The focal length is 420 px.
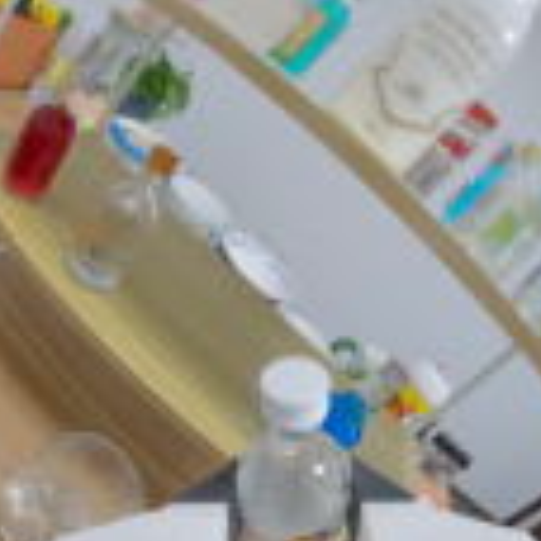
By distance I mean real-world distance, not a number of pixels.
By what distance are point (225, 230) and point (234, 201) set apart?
58.03 inches

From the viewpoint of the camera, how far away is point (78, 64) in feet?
2.00

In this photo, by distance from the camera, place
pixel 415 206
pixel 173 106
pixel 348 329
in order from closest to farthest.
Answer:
1. pixel 415 206
2. pixel 173 106
3. pixel 348 329

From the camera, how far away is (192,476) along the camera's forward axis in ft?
1.24

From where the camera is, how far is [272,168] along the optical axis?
6.595ft

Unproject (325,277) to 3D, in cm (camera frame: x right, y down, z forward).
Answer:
(27.7, 3.7, 210.1)

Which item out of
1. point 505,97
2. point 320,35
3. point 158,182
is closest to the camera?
point 158,182

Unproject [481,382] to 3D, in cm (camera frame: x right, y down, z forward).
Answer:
(21.4, 11.5, 37.4)

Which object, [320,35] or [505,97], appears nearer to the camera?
[320,35]

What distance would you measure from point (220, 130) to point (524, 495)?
3090 millimetres

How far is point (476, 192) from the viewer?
10.64 inches

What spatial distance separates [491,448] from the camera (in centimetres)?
214.8

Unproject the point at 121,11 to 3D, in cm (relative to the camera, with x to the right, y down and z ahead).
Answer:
(-53.6, -90.8, 118.3)

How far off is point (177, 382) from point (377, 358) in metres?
0.52

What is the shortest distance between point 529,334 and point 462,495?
9.340ft

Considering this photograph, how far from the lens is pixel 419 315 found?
203.7 cm

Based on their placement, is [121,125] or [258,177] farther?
[258,177]

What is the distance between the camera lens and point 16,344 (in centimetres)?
34.0

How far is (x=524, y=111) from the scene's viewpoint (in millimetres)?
1636

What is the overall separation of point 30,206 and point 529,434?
2.75 m

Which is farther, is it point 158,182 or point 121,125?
point 121,125

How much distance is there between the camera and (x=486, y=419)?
2.11m

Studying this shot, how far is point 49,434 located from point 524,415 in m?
2.55
